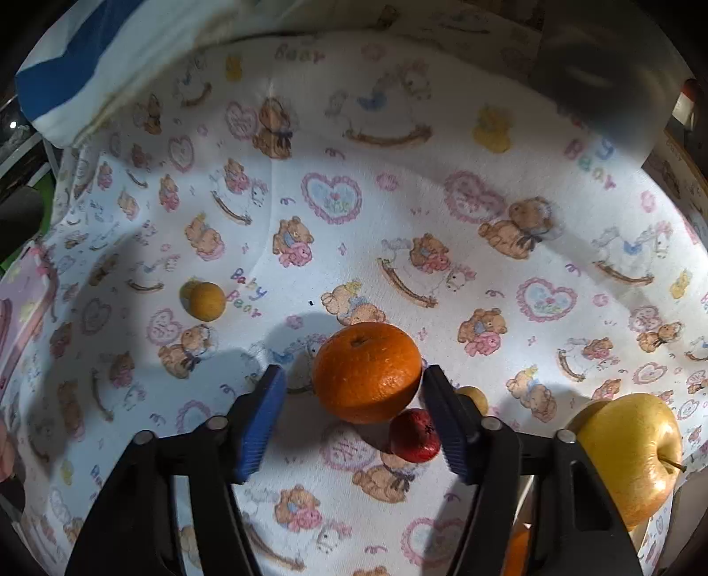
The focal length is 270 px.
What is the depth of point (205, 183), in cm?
16.4
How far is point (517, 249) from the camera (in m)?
0.111
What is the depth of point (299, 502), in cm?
10.0
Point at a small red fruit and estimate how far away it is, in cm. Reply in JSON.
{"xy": [414, 436], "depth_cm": 10.9}
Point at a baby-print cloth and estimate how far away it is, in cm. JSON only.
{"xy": [398, 155], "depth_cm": 10.5}
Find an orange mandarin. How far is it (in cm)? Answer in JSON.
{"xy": [366, 371], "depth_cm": 10.4}
